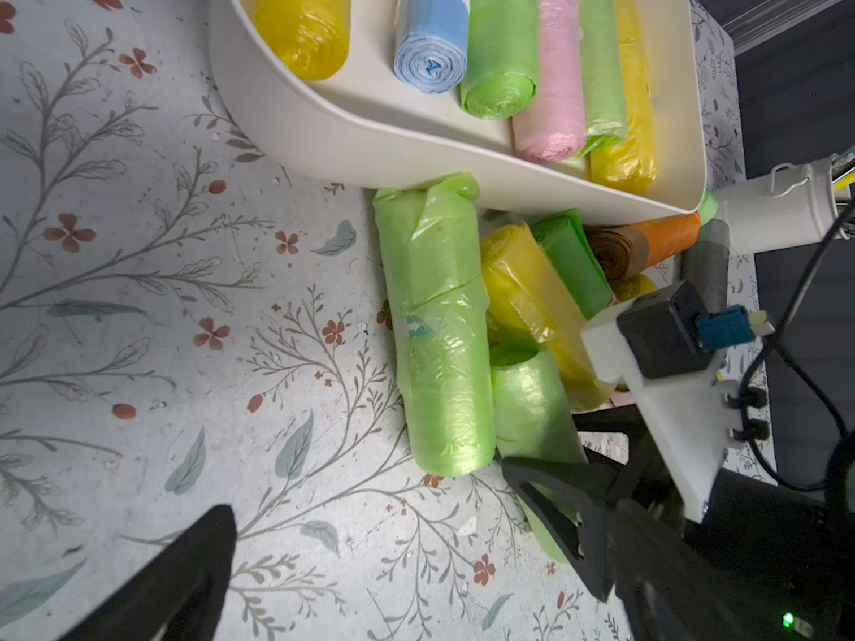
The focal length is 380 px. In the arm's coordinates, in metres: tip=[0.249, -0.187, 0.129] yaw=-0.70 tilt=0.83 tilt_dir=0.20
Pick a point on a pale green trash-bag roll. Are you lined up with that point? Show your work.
Pale green trash-bag roll: pixel (426, 221)
Where the gripper would land if it went straight down: (291, 447)
Error right in the picture ≈ 0.052 m
Error up in the picture ≈ 0.107 m
Picture right, in the arm's axes = (cos(yaw), sin(yaw)) = (cos(-0.70), sin(-0.70)) = (0.765, -0.644)
Picture up, in the arm's axes = (-sin(yaw), cos(yaw)) = (0.644, 0.765)
Move = error right × picture right + error up × picture up = 0.052 × (0.765, -0.644) + 0.107 × (0.644, 0.765) = (0.109, 0.048) m
Target = tip + move = (0.249, -0.187) + (0.109, 0.048) = (0.358, -0.139) m
Distance to move = √(0.109² + 0.048²) = 0.119 m
Lined up (within 0.02 m)? 0.119 ≥ 0.02, so no
